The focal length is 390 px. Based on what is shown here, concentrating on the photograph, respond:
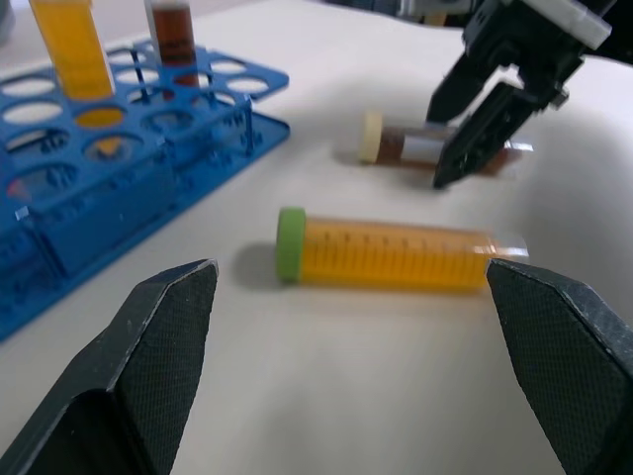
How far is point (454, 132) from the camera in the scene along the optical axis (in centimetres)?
24.0

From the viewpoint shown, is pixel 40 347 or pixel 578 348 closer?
pixel 578 348

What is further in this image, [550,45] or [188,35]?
[188,35]

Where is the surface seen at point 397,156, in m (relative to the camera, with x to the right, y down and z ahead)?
(0.053, -0.055, 0.262)

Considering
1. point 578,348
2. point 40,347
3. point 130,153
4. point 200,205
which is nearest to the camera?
point 578,348

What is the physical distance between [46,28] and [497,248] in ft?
0.821

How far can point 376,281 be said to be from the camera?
0.185 meters

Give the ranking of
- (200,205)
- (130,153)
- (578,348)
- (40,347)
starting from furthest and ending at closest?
(200,205) → (130,153) → (40,347) → (578,348)

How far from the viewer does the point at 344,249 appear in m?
0.176

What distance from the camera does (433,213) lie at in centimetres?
23.9

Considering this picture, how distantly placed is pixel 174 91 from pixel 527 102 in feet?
0.668

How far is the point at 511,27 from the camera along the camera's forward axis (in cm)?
20.6

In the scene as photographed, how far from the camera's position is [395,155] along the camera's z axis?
0.262 meters

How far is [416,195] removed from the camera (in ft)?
0.824

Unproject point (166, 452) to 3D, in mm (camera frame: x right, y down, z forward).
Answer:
(-27, 38, 68)

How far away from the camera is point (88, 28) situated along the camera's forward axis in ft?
0.669

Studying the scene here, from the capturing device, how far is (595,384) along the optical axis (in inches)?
2.43

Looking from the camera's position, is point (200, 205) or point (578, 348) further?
point (200, 205)

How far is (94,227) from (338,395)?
0.426ft

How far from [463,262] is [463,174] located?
0.274 ft

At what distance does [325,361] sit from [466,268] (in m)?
0.078

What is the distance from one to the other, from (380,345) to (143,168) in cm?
14.0

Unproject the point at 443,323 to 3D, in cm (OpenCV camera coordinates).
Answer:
(5.7, 3.8, 17.7)
